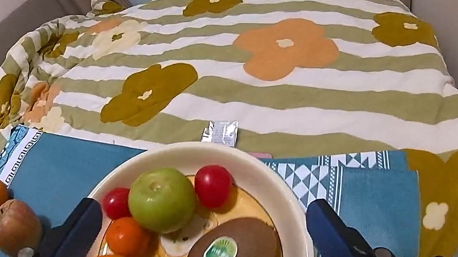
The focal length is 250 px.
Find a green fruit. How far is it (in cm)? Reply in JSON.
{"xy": [162, 199], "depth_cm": 16.7}
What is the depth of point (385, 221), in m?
0.140
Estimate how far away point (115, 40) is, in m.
0.958
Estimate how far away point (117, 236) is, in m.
0.174
